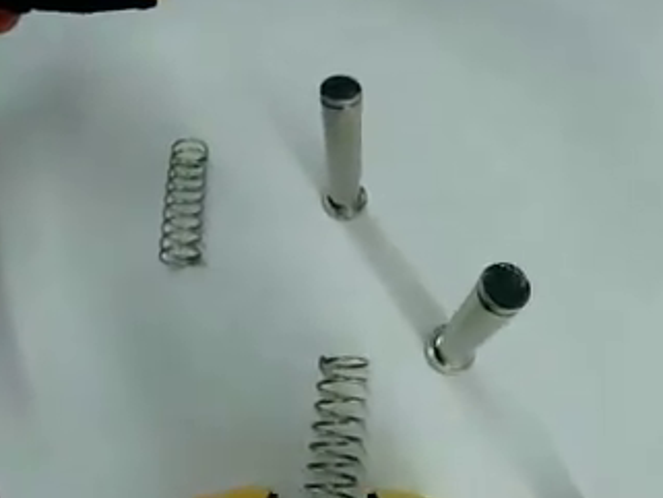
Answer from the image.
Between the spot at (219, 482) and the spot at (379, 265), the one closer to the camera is the spot at (219, 482).
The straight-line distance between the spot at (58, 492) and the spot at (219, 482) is 6.5 centimetres.
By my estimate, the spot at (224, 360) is 13.9 centimetres from the camera.
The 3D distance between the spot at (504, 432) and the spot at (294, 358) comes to 7.4 centimetres.
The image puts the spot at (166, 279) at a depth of 15.3 centimetres.
